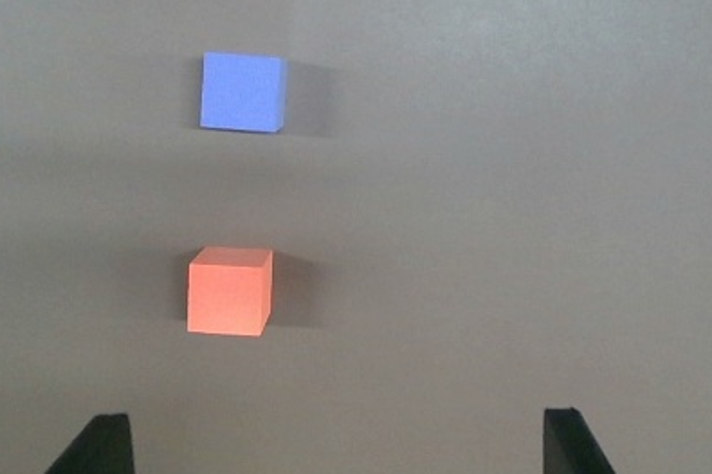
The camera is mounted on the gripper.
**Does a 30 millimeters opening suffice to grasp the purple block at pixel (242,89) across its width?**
No.

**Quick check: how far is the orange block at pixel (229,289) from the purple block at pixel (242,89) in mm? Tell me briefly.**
Close to 168 millimeters.

